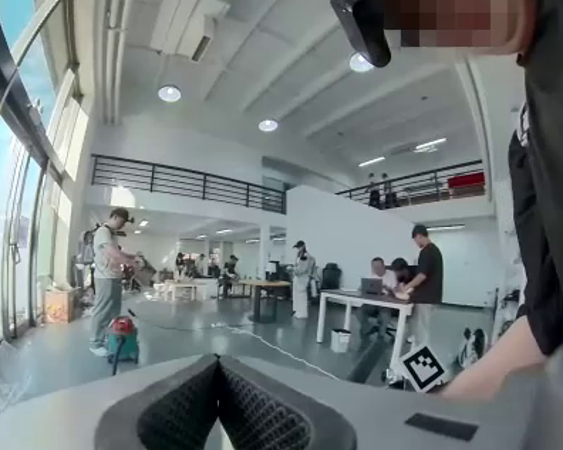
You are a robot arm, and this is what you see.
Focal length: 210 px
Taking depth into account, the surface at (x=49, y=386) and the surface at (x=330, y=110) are 917cm apart.
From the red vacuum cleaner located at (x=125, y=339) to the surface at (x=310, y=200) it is 628cm.
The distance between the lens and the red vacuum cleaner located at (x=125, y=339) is 155cm.
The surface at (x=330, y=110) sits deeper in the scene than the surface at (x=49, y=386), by 665cm.
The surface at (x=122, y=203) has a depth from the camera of 434cm.
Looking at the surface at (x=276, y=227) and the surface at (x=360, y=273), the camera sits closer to the surface at (x=360, y=273).
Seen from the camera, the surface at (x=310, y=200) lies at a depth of 702cm.
